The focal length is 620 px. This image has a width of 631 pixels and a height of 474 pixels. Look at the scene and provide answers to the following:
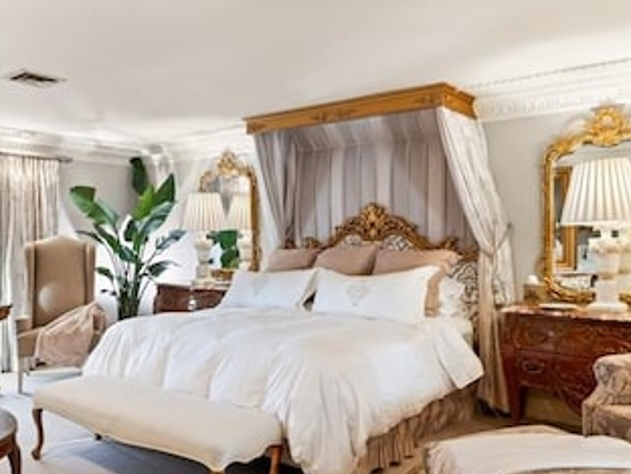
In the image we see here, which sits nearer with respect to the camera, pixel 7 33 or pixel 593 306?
pixel 7 33

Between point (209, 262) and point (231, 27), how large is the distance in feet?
11.1

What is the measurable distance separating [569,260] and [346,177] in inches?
73.5

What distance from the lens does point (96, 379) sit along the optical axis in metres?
3.56

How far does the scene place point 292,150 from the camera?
5536mm

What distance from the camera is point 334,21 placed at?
3.14m

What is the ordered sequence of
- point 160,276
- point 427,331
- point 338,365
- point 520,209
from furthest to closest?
point 160,276 > point 520,209 > point 427,331 > point 338,365

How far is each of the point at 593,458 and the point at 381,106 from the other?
3046 millimetres

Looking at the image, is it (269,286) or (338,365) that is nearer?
(338,365)

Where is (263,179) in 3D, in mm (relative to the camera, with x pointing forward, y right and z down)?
(5497, -479, -517)

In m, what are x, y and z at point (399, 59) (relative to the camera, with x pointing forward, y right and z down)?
(3.85, 0.50, -1.09)

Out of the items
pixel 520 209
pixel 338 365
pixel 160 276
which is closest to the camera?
pixel 338 365

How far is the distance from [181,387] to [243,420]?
629mm

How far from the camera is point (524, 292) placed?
4602mm

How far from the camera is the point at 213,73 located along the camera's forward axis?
4079mm

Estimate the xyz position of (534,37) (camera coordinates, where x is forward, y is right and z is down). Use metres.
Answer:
(3.51, 1.20, -1.10)

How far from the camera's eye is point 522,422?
440 cm

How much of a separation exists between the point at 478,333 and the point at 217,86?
8.48ft

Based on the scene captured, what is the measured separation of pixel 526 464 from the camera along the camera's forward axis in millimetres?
2257

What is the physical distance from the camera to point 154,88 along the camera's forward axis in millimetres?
4398

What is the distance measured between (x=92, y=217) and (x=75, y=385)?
292 cm

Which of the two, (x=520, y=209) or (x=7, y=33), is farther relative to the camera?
(x=520, y=209)

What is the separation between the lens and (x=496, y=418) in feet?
14.7
